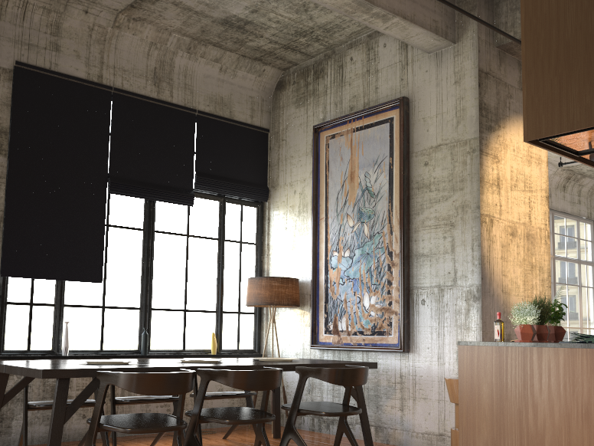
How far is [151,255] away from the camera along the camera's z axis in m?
8.97

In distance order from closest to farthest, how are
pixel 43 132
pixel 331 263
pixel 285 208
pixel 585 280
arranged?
pixel 43 132
pixel 331 263
pixel 285 208
pixel 585 280

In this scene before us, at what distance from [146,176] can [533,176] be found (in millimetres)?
4929

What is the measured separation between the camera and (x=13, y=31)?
317 inches

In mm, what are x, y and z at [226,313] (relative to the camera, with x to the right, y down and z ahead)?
(-1017, 1303, 9688)

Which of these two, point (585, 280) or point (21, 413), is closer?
point (21, 413)

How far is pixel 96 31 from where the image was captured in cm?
870

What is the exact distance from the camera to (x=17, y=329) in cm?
776

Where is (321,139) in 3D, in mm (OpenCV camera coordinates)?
(346, -1151, 9510)

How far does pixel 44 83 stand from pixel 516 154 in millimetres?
5700

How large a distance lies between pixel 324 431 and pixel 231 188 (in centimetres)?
364

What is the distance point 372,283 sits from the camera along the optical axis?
27.8ft

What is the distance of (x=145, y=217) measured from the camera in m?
9.01

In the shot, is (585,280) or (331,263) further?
(585,280)

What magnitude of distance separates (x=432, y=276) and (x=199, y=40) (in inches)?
178

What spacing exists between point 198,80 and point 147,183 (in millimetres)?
1755

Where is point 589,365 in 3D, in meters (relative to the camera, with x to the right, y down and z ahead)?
(1.62, 0.79, 3.71)

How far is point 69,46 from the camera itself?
849 cm

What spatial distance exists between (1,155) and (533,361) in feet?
20.7

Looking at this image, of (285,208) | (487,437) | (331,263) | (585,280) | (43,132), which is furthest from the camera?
(585,280)

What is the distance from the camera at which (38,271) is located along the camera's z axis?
792 cm

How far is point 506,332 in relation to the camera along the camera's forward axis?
7.56 metres

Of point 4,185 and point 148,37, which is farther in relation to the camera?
point 148,37
